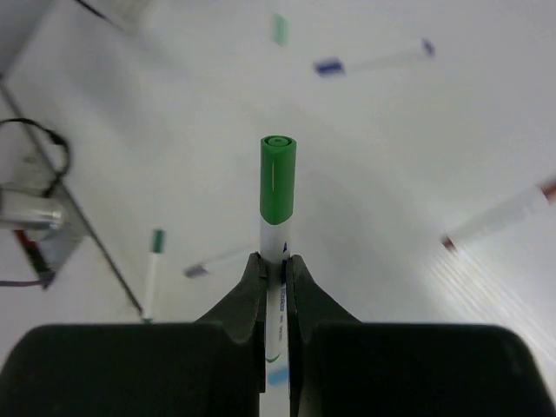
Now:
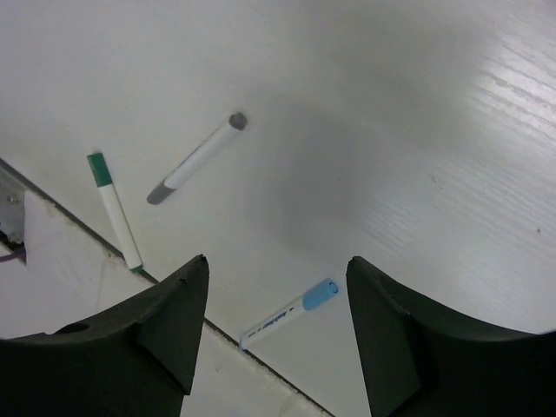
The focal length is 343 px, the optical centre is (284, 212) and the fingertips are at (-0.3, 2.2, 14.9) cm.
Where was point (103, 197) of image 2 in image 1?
[151, 261]
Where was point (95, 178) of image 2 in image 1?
[151, 245]
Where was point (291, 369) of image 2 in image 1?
out of view
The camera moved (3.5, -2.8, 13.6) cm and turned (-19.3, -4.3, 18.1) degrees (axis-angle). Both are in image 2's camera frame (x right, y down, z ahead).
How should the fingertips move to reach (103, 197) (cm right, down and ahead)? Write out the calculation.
Same point in image 1: (151, 261)
Lens distortion: small
Corrected for the turn = (151, 261) rotated by (19.3, 4.3, -18.1) degrees = (184, 180)
Parallax in x = 184 - 103 = 81 px
Pixels from centre = 184 - 284 = -100 px
Depth = (focal length * move right - pixels from centre * move ahead) / parallax = (343 * 3.5 - (-100) * 13.6) / 81 = (1200.5 - (-1360)) / 81 = 2560.5 / 81 = 31.6 cm
Right of the camera = (x - centre x) * depth / focal length = (103 - 284) * 31.6 / 343 = -16.7 cm
Down from the camera = (y - centre y) * depth / focal length = (197 - 212) * 31.6 / 343 = -1.4 cm
Offset = (right, down, depth) - fingertips = (-16.7, -1.4, 31.6) - (-0.3, 2.2, 14.9) = (-16.4, -3.6, 16.7) cm
Between the fingers? no
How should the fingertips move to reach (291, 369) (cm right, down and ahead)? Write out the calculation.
Same point in image 1: out of view, so can't triangulate
Depth by eye ≈ 31.5 cm
Right of the camera = (x - centre x) * depth / focal length = (291 - 284) * 31.5 / 343 = 0.6 cm
Down from the camera = (y - centre y) * depth / focal length = (369 - 212) * 31.5 / 343 = 14.4 cm
Offset = (right, down, depth) - fingertips = (0.6, 14.4, 31.5) - (-0.3, 2.2, 14.9) = (0.9, 12.2, 16.6) cm
Between the fingers? no
